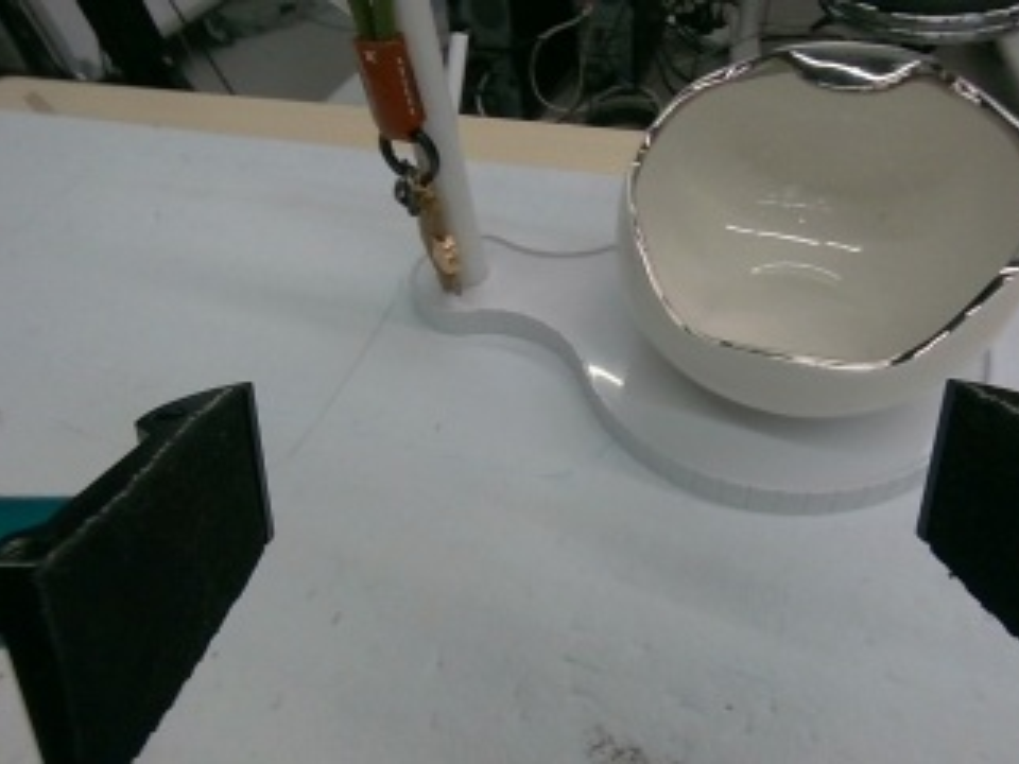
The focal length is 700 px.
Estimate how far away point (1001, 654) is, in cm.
21.5
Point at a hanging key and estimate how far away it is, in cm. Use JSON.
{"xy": [421, 198], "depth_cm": 28.5}
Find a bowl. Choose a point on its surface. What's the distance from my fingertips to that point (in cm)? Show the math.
Where the fingertips would meet: pixel (573, 421), depth ≈ 11.2 cm
Bowl: pixel (829, 205), depth ≈ 28.3 cm
Ahead = object depth - fingertip depth = 28.3 - 11.2 = 17.1 cm
Right of the fingertips ≈ 11.9 cm
Down from the fingertips ≈ -7.9 cm
Total distance = sqrt(ahead^2 + right^2 + down^2) = sqrt(17.1^2 + 11.9^2 + (-7.9)^2) = 22.3 cm
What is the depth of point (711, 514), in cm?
25.7
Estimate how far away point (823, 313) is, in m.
0.285
